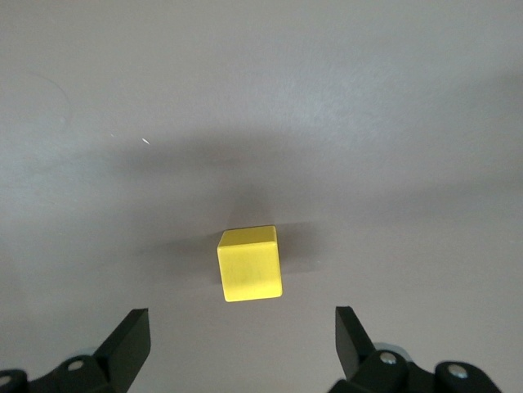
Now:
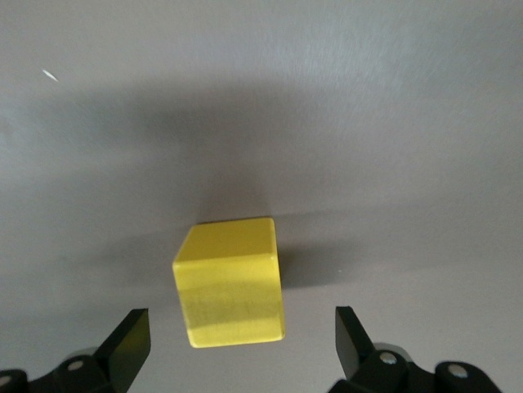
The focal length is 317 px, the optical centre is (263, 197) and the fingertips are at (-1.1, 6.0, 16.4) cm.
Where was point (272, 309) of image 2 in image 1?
[274, 276]
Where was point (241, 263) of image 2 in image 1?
[256, 247]
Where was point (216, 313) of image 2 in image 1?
[241, 278]
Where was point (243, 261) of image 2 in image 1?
[257, 245]
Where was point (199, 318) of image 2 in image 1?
[231, 281]
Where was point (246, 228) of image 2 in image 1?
[258, 230]
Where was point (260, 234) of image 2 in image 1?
[267, 233]
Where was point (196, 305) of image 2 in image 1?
[229, 273]
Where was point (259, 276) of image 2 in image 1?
[266, 255]
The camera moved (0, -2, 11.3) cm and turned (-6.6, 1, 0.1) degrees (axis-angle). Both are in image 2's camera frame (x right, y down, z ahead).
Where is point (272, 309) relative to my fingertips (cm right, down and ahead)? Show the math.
In image 1: (274, 276)
Lens distortion: small
Corrected for the turn = (274, 276) rotated by (6.6, -1, -0.1) degrees = (268, 238)
Disparity in y = 238 - 309 = -71 px
Pixels from centre = 238 - 197 = 41 px
Depth = (focal length * move down - pixels from centre * move ahead) / disparity = (317 * (-2) - 41 * 11.3) / (-71) = (-634 - 463.3) / (-71) = -1097.3 / (-71) = 15.5 cm
Right of the camera = (x - centre x) * depth / focal length = (272 - 263) * 15.5 / 317 = 0.4 cm
Down from the camera = (y - centre y) * depth / focal length = (309 - 197) * 15.5 / 317 = 5.5 cm
Offset = (right, down, depth) - fingertips = (0.4, 5.5, 15.5) - (-1.1, 6.0, 16.4) = (1.5, -0.5, -0.9) cm
Between the fingers? yes
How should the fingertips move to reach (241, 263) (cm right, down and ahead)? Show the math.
In image 1: (256, 247)
Lens distortion: small
Corrected for the turn = (256, 247) rotated by (6.6, -1, -0.1) degrees = (251, 210)
Disparity in y = 210 - 263 = -53 px
Pixels from centre = 210 - 197 = 13 px
Depth = (focal length * move down - pixels from centre * move ahead) / disparity = (317 * (-2) - 13 * 11.3) / (-53) = (-634 - 146.9) / (-53) = -780.9 / (-53) = 14.7 cm
Right of the camera = (x - centre x) * depth / focal length = (241 - 263) * 14.7 / 317 = -1.0 cm
Down from the camera = (y - centre y) * depth / focal length = (263 - 197) * 14.7 / 317 = 3.1 cm
Offset = (right, down, depth) - fingertips = (-1.0, 3.1, 14.7) - (-1.1, 6.0, 16.4) = (0.1, -2.9, -1.7) cm
Between the fingers? no
